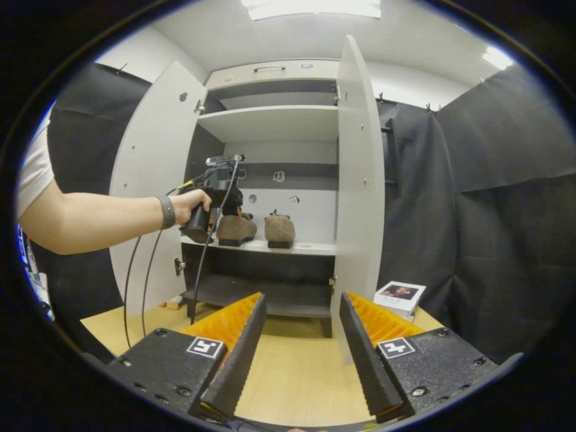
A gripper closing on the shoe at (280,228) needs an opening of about 3 in.
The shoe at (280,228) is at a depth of 17 in.
